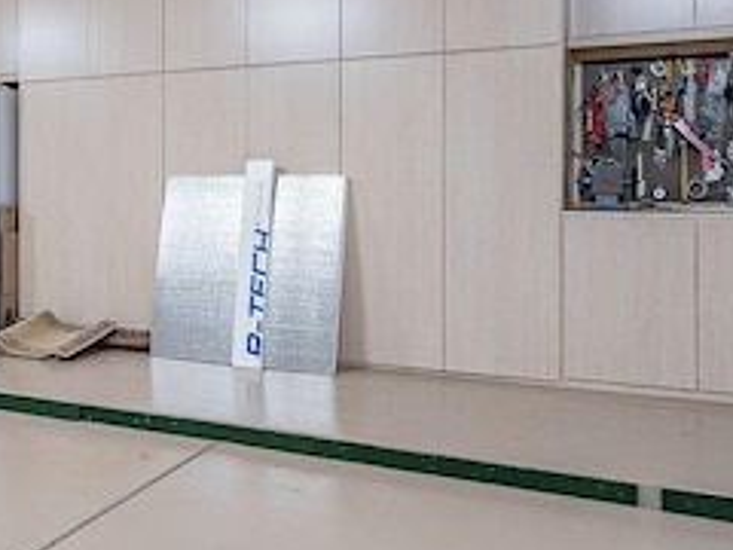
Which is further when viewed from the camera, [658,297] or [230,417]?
[658,297]

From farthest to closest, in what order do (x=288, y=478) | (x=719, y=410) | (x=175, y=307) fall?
(x=175, y=307)
(x=719, y=410)
(x=288, y=478)

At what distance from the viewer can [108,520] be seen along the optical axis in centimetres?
292

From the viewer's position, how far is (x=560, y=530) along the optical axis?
3.13m

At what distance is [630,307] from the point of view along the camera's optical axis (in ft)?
15.7

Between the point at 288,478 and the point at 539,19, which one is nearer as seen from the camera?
the point at 288,478

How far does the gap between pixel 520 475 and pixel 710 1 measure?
2.80 meters

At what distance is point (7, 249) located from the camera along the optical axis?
236 inches

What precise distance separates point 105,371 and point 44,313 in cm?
119

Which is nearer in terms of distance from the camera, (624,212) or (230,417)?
(230,417)

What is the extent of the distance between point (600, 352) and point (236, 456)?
2.13m

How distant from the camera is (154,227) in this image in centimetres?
560

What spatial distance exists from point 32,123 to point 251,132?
1.76 meters

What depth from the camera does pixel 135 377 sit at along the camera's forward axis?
472 centimetres

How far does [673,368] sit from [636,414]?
508 mm

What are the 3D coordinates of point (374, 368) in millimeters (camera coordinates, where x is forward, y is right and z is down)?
(5224, 3, 528)

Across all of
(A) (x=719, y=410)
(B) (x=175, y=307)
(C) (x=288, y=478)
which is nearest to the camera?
(C) (x=288, y=478)

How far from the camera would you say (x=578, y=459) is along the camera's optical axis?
3612 mm

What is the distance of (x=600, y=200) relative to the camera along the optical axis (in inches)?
202

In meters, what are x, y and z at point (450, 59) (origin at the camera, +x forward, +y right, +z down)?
(4.92, 0.45, -1.24)

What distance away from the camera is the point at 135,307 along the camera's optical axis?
5.68m

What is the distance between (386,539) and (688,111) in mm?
3263

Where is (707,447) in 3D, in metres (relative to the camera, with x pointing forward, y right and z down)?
(3.87, 1.34, 0.67)
